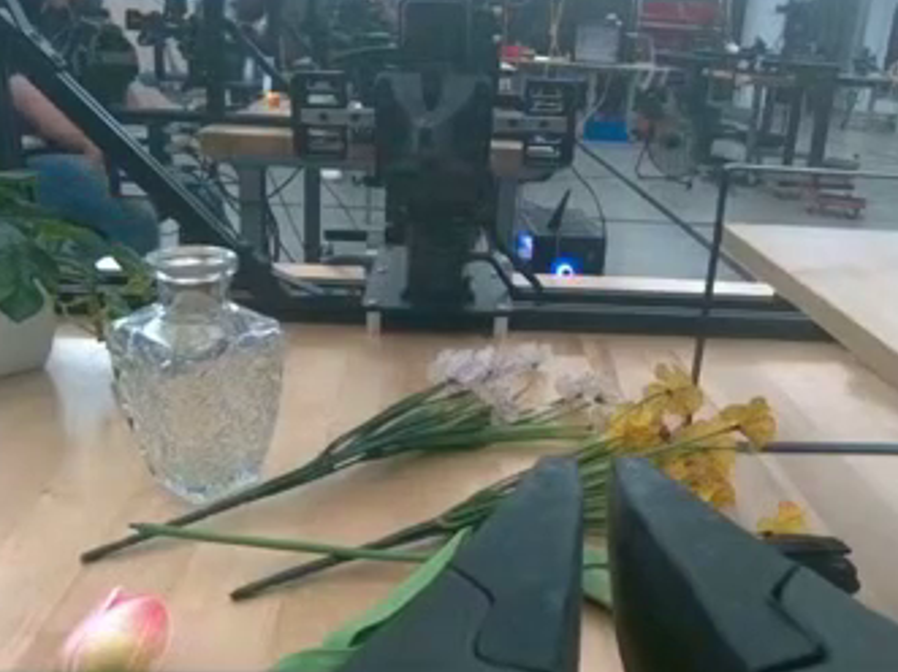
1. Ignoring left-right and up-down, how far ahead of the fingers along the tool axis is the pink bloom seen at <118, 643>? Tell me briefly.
Looks like 15.9cm.
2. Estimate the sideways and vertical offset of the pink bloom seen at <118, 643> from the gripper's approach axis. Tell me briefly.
Go 15.2cm left and 15.0cm down.
